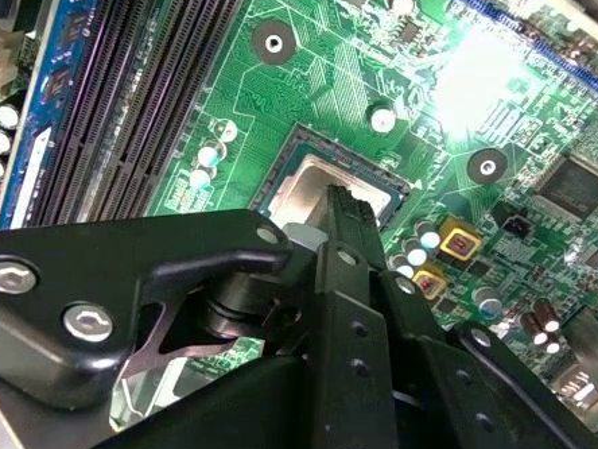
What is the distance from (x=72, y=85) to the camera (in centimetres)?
15.0

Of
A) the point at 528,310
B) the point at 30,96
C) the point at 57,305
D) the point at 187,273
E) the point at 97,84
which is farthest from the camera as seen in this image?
the point at 528,310

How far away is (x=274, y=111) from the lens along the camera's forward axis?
0.16 meters

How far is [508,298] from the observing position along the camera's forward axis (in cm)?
19.2

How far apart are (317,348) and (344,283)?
0.078 ft

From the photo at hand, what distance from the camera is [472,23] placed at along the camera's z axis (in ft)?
0.49

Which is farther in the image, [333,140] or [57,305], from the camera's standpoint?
[333,140]

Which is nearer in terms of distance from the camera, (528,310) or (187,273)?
(187,273)

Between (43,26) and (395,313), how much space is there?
0.12 meters

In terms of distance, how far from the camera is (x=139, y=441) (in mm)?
61

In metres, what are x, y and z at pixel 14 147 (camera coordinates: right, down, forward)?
(-0.070, -0.019, 0.132)

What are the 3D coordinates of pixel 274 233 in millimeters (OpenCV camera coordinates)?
(-5, 2, 116)

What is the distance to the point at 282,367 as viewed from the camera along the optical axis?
8.3cm

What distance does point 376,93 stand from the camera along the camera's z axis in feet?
0.52

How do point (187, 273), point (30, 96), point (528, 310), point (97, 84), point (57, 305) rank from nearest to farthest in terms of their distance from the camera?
point (57, 305), point (187, 273), point (30, 96), point (97, 84), point (528, 310)

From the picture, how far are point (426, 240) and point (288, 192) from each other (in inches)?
1.84

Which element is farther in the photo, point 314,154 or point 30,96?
point 314,154

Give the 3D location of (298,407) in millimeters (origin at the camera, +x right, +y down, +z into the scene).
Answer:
(0, 27, 76)

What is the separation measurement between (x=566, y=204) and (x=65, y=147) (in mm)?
158

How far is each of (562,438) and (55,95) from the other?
14.2 cm

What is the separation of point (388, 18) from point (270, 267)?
0.08 meters

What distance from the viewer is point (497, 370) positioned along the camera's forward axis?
109 mm

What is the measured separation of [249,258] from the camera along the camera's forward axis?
0.347 ft
